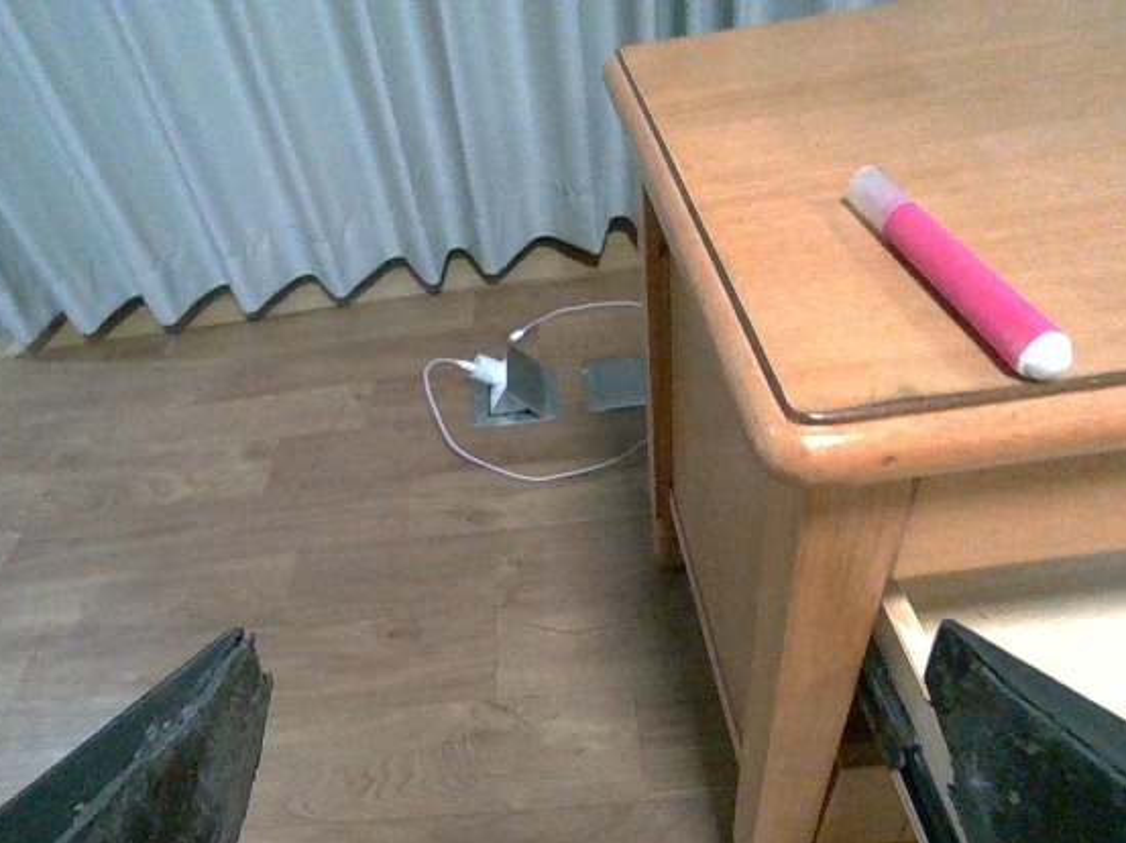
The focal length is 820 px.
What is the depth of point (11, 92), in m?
1.159
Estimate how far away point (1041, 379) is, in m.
0.248
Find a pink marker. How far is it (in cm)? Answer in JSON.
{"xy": [955, 271], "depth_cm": 27.5}
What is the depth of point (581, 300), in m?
1.322
